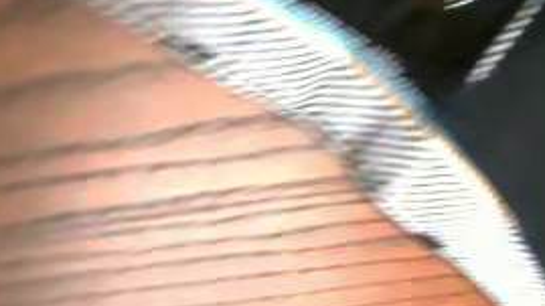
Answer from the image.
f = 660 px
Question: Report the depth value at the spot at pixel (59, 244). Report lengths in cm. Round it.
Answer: The depth is 16 centimetres.

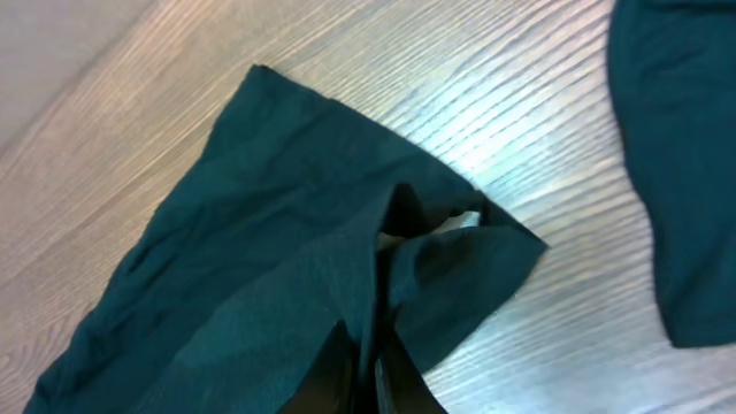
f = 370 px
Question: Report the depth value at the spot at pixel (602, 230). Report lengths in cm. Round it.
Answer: The depth is 26 centimetres.

